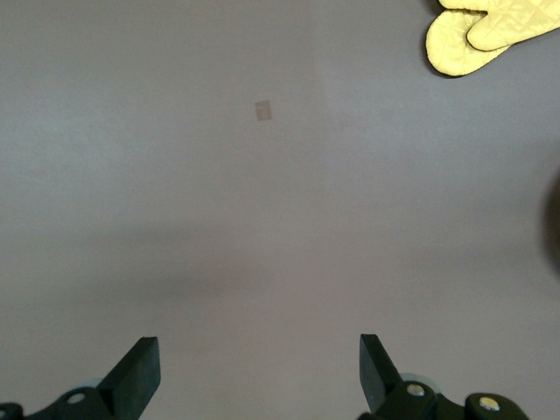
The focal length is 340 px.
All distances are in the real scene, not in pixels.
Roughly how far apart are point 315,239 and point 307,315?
136 mm

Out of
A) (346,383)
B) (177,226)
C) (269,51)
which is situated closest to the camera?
(269,51)

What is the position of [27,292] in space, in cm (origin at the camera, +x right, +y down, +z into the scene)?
(-44.6, 13.8, 58.7)

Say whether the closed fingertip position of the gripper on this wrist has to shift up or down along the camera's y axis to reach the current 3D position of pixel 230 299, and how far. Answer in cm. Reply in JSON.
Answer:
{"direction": "down", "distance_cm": 8.6}

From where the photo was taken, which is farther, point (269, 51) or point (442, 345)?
point (442, 345)

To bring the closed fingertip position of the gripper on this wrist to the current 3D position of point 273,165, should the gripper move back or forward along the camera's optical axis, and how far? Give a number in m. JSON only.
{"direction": "forward", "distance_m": 0.388}

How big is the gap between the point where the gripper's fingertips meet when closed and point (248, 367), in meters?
0.494

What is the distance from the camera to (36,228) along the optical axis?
570 mm

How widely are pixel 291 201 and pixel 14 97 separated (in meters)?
0.475

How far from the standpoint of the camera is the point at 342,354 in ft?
1.975

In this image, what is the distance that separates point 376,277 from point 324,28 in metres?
0.413

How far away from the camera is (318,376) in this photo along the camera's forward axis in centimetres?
60.8

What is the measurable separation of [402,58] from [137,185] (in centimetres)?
47.2

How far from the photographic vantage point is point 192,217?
1.857ft

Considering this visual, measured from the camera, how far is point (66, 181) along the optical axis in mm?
559

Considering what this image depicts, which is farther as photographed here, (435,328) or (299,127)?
(435,328)

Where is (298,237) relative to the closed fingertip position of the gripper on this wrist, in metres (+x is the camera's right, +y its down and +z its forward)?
(0.037, -0.022, 0.406)

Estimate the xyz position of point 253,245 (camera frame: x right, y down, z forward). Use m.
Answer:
(-0.050, 0.053, 0.572)

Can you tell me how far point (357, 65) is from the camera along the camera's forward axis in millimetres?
530

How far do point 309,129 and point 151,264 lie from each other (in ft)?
1.146

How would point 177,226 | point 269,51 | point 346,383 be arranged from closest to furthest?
point 269,51
point 177,226
point 346,383

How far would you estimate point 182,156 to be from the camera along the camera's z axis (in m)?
0.552

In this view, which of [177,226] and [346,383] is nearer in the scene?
[177,226]

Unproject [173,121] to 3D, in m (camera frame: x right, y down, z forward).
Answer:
(-0.175, -0.149, 0.544)

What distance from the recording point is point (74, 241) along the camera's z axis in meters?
0.573

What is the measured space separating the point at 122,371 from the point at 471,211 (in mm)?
582

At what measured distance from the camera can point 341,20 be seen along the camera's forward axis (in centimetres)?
52.1
